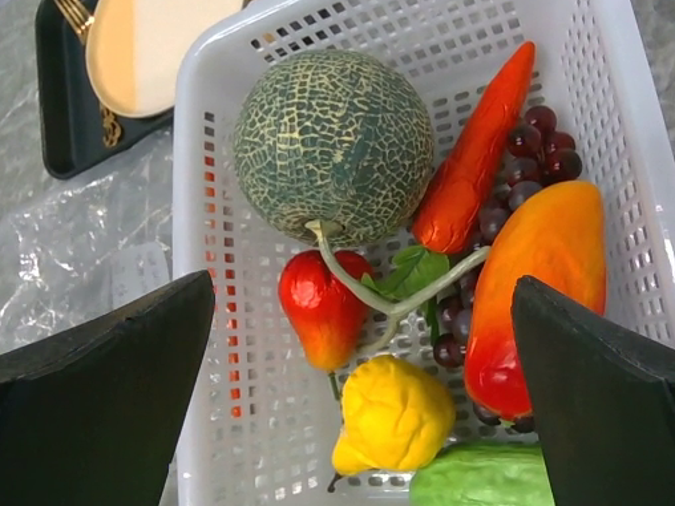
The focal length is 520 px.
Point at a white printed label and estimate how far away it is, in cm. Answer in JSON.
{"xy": [137, 267], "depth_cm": 47.4}
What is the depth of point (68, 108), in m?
0.56
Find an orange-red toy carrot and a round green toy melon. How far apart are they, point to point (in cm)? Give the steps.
Orange-red toy carrot: at (463, 183), depth ≈ 31.3 cm
Round green toy melon: at (332, 141), depth ≈ 26.1 cm
Difference in the image plane ≈ 7.5 cm
Depth difference = 31.3 − 26.1 = 5.2 cm
Total distance = √(difference in the image plane² + depth difference²) = √(7.5² + 5.2²) = 9.1 cm
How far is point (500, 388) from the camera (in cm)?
22.1
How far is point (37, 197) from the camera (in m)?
0.56
